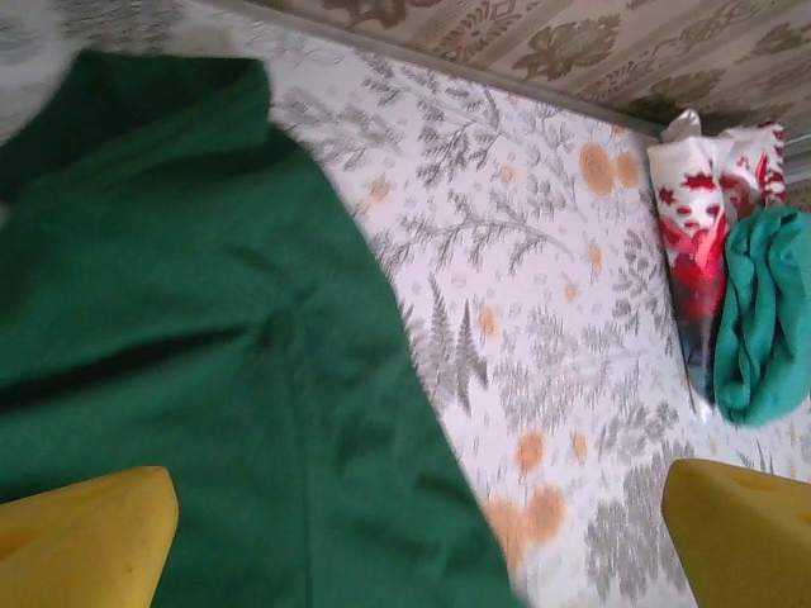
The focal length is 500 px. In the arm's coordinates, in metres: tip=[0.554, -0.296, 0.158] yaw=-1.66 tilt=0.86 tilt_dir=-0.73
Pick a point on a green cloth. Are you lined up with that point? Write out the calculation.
Green cloth: at (190, 317)
Where the gripper would land if it went straight down: (244, 447)
Error right in the image ≈ -0.022 m
Error up in the image ≈ 0.048 m
Image right, in the arm's axes = (cos(yaw), sin(yaw)) = (cos(-1.66), sin(-1.66)) = (-0.089, -0.996)
Image up, in the arm's axes = (-sin(yaw), cos(yaw)) = (0.996, -0.089)
Move = error right × image right + error up × image up = -0.022 × (-0.089, -0.996) + 0.048 × (0.996, -0.089) = (0.050, 0.018) m
Target = tip + move = (0.554, -0.296) + (0.050, 0.018) = (0.604, -0.278) m
Length of the move = √(0.050² + 0.018²) = 0.053 m
Lined up (within 0.02 m)? 0.053 ≥ 0.02, so no
